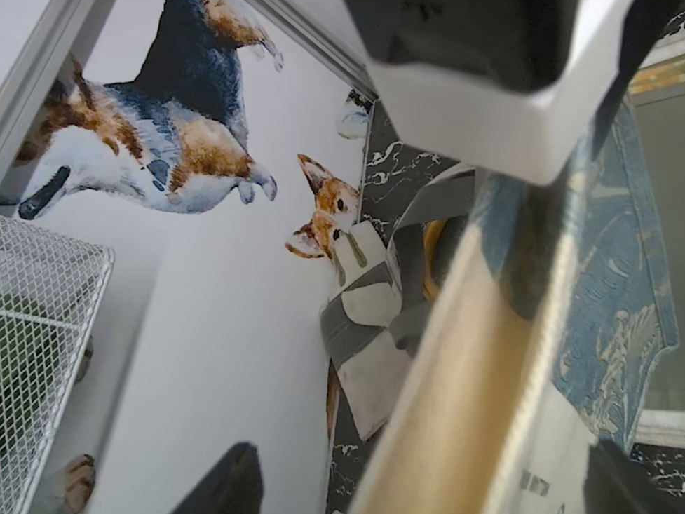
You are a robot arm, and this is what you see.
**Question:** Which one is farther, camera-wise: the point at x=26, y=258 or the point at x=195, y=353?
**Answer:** the point at x=195, y=353

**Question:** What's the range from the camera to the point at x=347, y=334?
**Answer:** 0.61 m

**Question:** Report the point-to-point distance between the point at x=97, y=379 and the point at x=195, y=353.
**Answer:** 0.09 m

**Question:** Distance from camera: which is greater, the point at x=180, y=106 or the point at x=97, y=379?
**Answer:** the point at x=180, y=106

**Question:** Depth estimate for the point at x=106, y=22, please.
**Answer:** 0.56 m

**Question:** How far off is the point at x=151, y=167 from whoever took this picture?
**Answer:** 0.56 m

